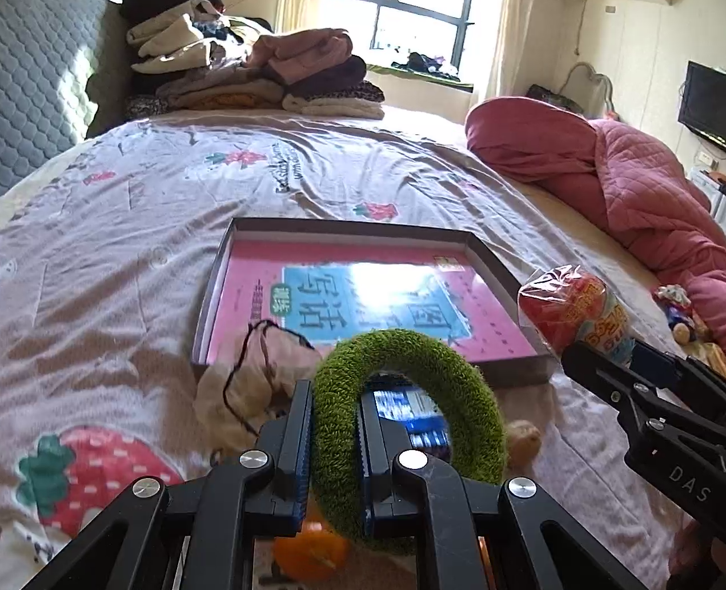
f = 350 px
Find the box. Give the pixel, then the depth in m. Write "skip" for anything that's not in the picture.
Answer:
(217, 274), 0.303 m
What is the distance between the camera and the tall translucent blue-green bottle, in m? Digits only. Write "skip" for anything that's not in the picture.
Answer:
skip
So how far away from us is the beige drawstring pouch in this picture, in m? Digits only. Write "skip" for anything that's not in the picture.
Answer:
0.175
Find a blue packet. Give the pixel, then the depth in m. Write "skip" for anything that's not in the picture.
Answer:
(412, 411), 0.208 m
